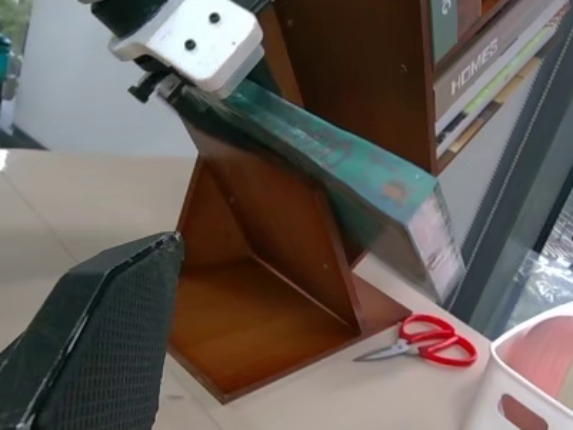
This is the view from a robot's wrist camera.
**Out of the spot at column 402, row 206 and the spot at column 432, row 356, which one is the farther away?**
the spot at column 432, row 356

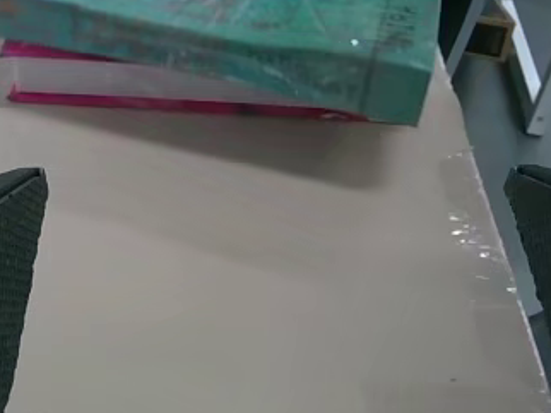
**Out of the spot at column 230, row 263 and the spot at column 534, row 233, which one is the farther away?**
the spot at column 230, row 263

